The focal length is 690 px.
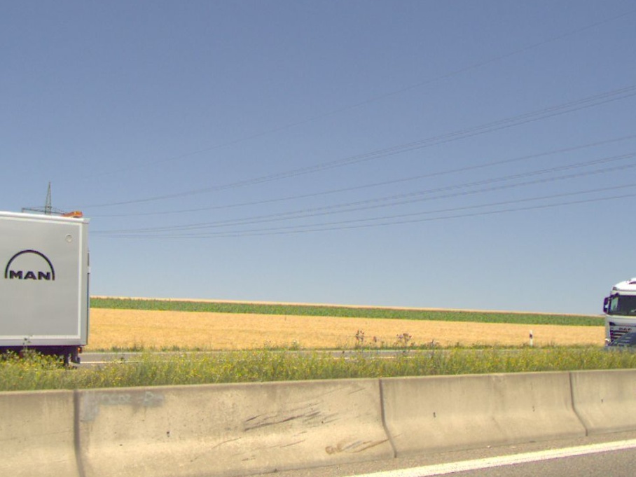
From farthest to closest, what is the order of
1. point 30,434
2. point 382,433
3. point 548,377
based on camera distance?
1. point 548,377
2. point 382,433
3. point 30,434

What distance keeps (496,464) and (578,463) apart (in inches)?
36.6

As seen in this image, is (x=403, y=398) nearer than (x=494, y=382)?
Yes

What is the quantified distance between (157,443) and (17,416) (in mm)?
1278

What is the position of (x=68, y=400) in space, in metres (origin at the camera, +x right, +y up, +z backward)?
(-2.05, -1.28, -5.38)

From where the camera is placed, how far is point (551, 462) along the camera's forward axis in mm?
7397

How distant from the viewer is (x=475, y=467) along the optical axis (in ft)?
22.8

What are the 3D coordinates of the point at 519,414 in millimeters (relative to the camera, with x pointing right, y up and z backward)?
(2483, -2144, -9074)

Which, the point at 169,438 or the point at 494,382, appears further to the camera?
the point at 494,382

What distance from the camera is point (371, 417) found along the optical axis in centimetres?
756

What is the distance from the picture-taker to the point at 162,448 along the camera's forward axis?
5835 millimetres

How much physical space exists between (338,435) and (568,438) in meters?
3.25

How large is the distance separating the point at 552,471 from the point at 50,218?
1036 centimetres

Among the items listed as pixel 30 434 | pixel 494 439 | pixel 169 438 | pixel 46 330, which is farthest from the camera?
pixel 46 330

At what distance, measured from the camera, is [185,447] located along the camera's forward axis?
5.94 metres

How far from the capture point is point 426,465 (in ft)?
22.8

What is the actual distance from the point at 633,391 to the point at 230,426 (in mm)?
7060

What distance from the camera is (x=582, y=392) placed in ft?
33.5

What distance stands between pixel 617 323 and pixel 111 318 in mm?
30600

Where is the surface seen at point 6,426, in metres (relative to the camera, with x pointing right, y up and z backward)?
(-2.45, -1.42, -5.03)

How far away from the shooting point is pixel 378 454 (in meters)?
7.23

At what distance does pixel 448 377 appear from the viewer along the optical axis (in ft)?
27.8

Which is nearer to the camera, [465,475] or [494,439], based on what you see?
[465,475]
